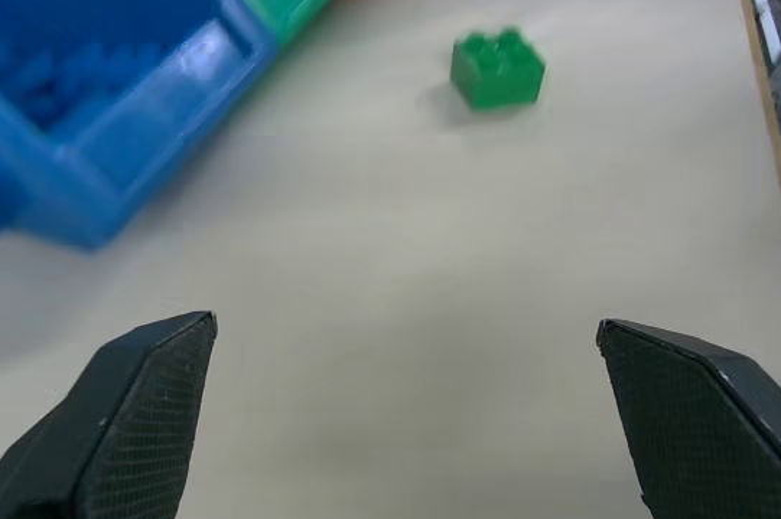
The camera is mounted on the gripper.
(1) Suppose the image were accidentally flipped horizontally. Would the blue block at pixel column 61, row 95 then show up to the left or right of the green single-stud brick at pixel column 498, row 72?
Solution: Right
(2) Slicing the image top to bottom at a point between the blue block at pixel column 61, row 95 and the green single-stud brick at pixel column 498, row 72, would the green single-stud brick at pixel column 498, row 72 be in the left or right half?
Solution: Right
